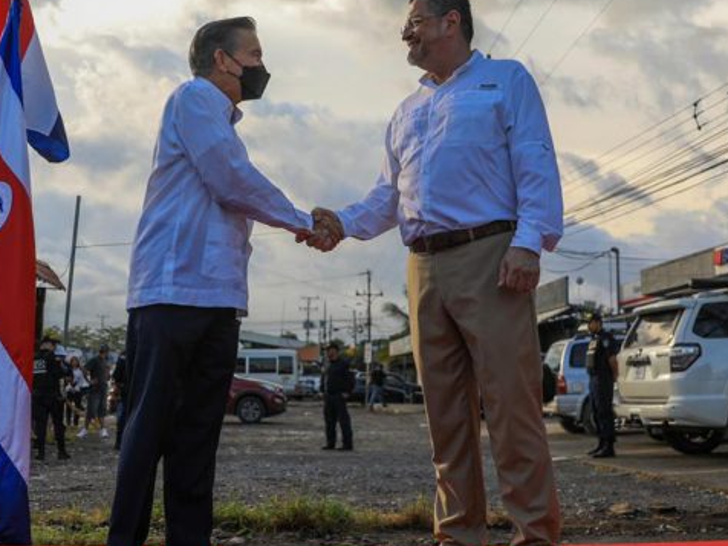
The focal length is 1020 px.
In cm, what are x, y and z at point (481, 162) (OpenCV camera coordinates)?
(40, -38, 347)

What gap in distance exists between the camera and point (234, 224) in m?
3.53

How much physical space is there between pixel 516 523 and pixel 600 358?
10351 millimetres

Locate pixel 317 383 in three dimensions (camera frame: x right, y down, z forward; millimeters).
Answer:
(-2744, 6484, 59799)

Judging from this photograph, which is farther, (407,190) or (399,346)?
(399,346)

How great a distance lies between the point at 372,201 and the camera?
12.9 feet

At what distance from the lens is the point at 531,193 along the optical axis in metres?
3.35

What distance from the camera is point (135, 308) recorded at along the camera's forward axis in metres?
3.40

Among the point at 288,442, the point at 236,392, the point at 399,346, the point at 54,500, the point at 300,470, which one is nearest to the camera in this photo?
the point at 54,500

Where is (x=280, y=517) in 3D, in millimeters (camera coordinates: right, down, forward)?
(-525, 1541, 6398)

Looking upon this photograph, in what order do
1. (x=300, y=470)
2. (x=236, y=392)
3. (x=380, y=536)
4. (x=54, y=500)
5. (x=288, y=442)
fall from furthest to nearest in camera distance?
(x=236, y=392), (x=288, y=442), (x=300, y=470), (x=54, y=500), (x=380, y=536)

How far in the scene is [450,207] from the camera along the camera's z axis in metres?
3.47

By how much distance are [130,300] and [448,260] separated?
3.55ft

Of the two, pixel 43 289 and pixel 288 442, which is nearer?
pixel 43 289

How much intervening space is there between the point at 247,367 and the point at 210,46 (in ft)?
147

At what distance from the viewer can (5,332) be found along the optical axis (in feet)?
13.6

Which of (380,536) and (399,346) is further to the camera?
(399,346)

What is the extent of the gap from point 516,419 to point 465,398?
28 cm

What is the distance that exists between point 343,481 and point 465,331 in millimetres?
7398

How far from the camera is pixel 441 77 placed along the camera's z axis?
12.2 ft

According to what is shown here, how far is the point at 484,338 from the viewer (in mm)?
3332

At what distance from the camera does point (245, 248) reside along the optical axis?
3.60 metres

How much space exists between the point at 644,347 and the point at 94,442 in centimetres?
1035
